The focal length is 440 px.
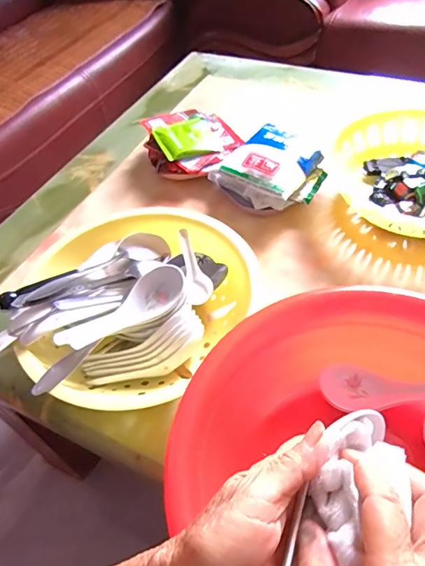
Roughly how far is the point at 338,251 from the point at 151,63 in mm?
1047

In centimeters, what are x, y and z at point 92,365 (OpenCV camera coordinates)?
(-12.1, 8.3, 44.7)

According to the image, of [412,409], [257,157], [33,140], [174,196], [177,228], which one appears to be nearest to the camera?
[412,409]

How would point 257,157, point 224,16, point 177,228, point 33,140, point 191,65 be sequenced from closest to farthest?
point 177,228
point 257,157
point 191,65
point 33,140
point 224,16

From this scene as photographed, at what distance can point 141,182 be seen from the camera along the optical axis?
68.7 centimetres

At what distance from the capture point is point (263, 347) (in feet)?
1.294

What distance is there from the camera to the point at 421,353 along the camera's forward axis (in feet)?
1.282

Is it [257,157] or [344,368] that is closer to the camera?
[344,368]

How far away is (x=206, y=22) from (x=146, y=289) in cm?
125.8

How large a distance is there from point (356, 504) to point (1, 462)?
909mm

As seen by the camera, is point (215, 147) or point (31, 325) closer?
point (31, 325)

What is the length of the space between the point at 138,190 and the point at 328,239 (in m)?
0.299

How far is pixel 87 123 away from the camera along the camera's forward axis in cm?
117.8

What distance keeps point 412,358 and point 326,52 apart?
1.112 meters

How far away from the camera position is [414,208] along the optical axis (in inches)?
21.90

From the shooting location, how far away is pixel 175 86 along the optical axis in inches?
33.99

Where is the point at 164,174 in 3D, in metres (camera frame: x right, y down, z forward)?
(-0.071, -0.160, 0.651)

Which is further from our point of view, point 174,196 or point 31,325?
point 174,196

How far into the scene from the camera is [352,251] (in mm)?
558

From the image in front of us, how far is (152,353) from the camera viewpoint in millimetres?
443

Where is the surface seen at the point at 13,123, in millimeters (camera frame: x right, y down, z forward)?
(-458, -368, 1017)

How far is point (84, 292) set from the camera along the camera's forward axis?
461mm

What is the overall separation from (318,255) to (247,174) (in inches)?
5.66
